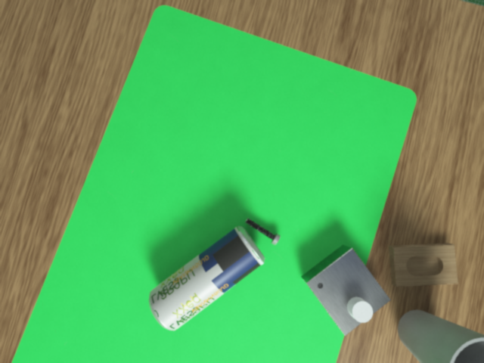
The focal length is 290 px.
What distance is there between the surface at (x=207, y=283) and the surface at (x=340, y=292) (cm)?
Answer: 15.5
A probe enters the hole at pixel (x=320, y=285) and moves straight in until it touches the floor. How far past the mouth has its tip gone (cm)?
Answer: 0.5
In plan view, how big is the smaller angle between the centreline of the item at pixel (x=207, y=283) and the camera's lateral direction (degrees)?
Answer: 36
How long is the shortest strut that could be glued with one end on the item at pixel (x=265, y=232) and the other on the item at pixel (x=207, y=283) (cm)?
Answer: 0.7
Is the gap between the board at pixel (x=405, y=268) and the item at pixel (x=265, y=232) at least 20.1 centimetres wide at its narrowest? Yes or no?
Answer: No.
